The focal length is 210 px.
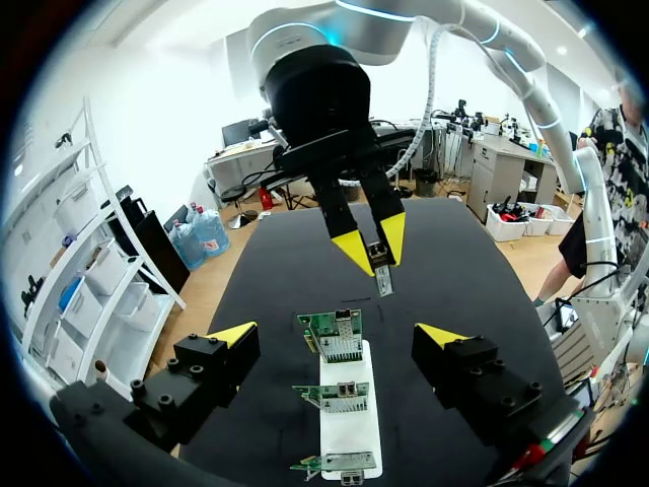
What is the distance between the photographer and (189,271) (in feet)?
5.487

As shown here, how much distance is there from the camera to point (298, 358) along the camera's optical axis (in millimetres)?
316

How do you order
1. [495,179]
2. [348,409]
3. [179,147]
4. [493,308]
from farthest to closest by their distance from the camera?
[179,147] → [495,179] → [493,308] → [348,409]

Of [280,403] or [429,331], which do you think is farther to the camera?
[280,403]

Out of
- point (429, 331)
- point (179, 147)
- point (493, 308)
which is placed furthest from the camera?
point (179, 147)

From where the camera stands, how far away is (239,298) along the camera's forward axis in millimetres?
428

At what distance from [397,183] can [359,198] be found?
49.2cm

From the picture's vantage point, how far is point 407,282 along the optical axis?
412mm

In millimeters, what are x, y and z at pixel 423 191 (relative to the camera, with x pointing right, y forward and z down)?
(990, 2177, -632)

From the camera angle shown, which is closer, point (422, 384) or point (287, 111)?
point (287, 111)

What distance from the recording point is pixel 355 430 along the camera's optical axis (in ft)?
0.693

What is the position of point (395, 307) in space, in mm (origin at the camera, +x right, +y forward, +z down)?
(113, 370, 110)

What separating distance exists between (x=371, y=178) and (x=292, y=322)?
0.308 metres

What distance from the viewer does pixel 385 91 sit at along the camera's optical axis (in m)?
2.172

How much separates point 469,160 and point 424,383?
2.697 metres

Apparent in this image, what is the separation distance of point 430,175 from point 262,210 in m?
1.998

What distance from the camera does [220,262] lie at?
1.771 metres

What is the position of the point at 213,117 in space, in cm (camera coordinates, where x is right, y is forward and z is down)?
(-171.4, 224.6, -185.3)

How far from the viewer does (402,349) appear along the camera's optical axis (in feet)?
1.001

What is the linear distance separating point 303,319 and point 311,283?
23.0cm

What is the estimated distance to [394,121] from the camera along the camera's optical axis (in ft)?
7.403

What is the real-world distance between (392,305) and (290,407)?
0.823ft

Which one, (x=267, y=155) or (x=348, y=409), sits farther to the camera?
(x=267, y=155)
